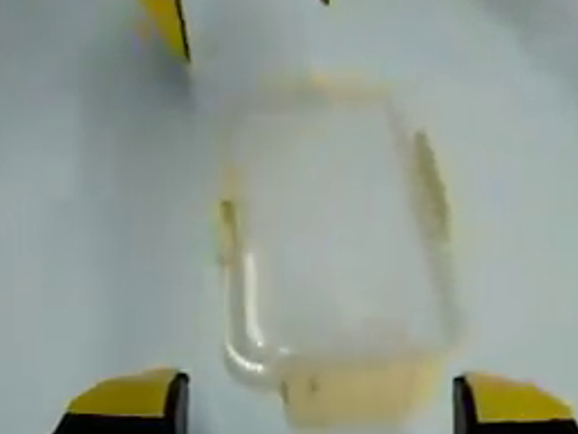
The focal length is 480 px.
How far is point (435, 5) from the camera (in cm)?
39.8
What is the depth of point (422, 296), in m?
0.214
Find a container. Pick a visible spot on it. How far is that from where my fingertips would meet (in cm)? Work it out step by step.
Where the fingertips would meet: pixel (352, 364), depth ≈ 12.8 cm
Container: pixel (328, 220), depth ≈ 23.6 cm
Forward = object depth − fingertip depth = 23.6 − 12.8 = 10.8 cm
Right of the fingertips ≈ -0.4 cm
Down from the fingertips ≈ -3.1 cm
Distance = √(forward² + right² + down²) = √(10.8² + (-0.4)² + (-3.1)²) = 11.2 cm
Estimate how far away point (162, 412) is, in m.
0.089
